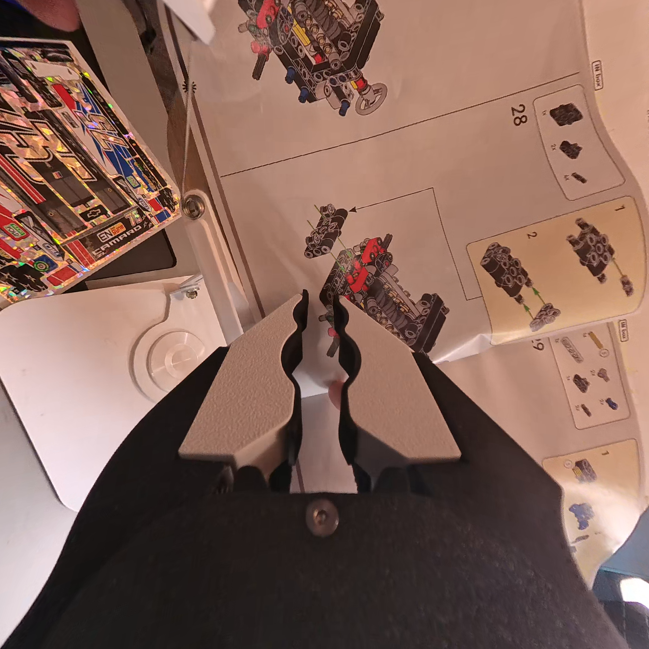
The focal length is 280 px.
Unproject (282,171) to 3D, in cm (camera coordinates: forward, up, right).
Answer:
(13.9, 7.6, -2.1)

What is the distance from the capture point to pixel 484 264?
136 mm

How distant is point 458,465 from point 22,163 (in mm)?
335

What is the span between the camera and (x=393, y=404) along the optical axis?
0.076 m

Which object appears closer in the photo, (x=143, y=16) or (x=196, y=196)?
(x=196, y=196)

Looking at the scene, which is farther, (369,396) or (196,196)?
(196,196)

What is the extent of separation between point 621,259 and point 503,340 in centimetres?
6.1

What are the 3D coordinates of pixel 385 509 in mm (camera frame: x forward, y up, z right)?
(51, -34, 11)

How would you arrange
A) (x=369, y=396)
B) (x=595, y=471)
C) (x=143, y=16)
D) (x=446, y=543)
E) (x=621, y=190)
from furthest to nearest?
(x=143, y=16) → (x=595, y=471) → (x=621, y=190) → (x=369, y=396) → (x=446, y=543)

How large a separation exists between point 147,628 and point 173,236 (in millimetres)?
336

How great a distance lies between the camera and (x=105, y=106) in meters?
0.267

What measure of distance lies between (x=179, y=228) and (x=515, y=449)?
1.164 feet

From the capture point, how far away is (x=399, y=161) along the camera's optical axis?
0.445 ft

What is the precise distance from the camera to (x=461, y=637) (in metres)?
0.038

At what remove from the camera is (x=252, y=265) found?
0.477 feet

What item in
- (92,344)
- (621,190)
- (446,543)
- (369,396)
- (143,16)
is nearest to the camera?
(446,543)

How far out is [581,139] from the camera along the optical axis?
129 millimetres

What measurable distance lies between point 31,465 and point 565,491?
1.109 feet

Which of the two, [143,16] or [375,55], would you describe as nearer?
[375,55]

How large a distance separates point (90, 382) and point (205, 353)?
0.103 m

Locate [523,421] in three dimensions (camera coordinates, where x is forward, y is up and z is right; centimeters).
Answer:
(15.5, -5.4, 10.9)

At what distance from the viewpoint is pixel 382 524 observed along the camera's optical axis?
49 millimetres

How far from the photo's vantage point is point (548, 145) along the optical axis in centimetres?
12.9
